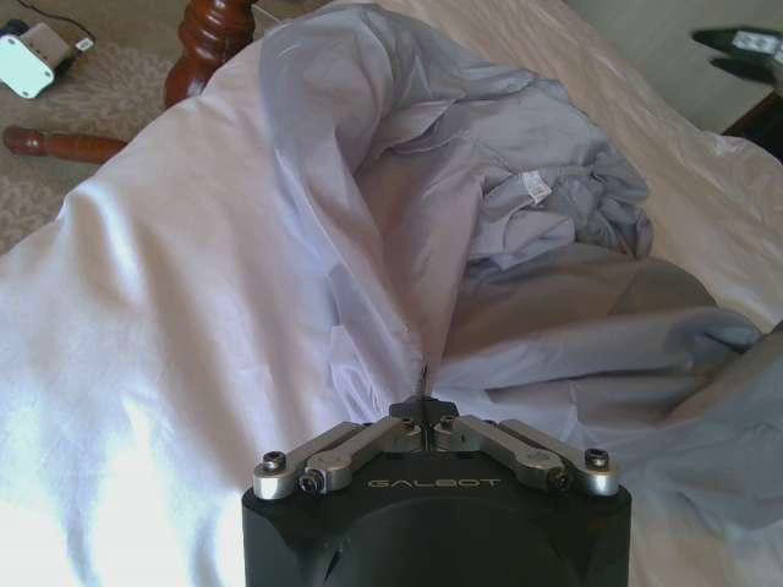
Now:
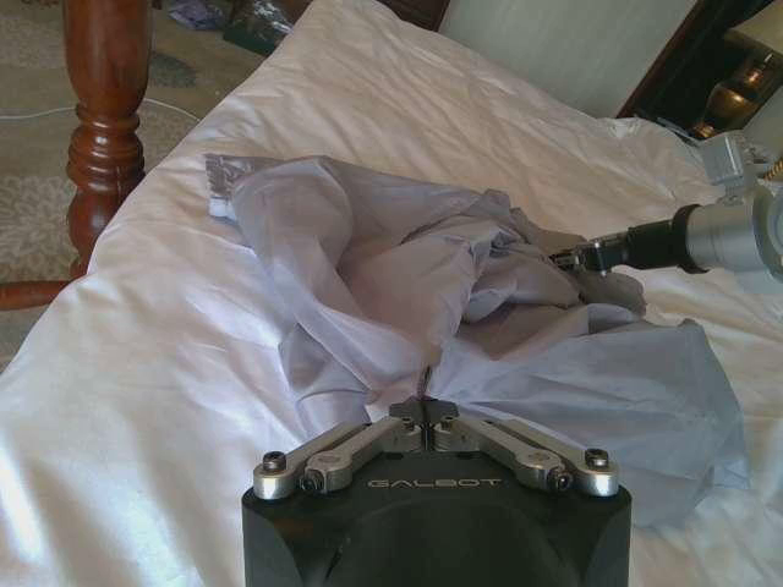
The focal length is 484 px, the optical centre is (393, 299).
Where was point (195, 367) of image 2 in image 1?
[292, 201]
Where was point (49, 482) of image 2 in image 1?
[151, 245]
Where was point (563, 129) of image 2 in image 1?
[666, 125]
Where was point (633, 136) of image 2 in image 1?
[734, 156]
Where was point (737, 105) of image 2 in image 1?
out of view
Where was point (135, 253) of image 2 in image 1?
[252, 87]
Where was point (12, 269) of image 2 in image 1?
[97, 129]
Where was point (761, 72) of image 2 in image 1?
out of view
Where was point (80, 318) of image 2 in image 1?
[195, 123]
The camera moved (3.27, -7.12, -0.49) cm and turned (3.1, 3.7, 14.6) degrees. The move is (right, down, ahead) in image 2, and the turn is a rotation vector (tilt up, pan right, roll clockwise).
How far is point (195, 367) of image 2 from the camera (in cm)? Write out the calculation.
In image 1: (292, 201)
Lens distortion: small
Corrected for the turn = (292, 201) rotated by (-3.1, -3.7, -14.6) degrees = (242, 259)
Disparity in y = 259 - 367 = -108 px
Pixels from centre = 259 - 299 = -40 px
Depth = (focal length * move down - pixels from centre * move ahead) / disparity = (484 * (-7.12) - (-40) * (-0.49)) / (-108) = (-3446.08 - 19.6) / (-108) = -3465.68 / (-108) = 32.1 cm
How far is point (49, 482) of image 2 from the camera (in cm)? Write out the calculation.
In image 1: (151, 245)
Lens distortion: small
Corrected for the turn = (151, 245) rotated by (-3.1, -3.7, -14.6) degrees = (108, 338)
Disparity in y = 338 - 482 = -144 px
Pixels from centre = 338 - 299 = 39 px
Depth = (focal length * move down - pixels from centre * move ahead) / disparity = (484 * (-7.12) - 39 * (-0.49)) / (-144) = (-3446.08 - (-19.11)) / (-144) = -3426.97 / (-144) = 23.8 cm
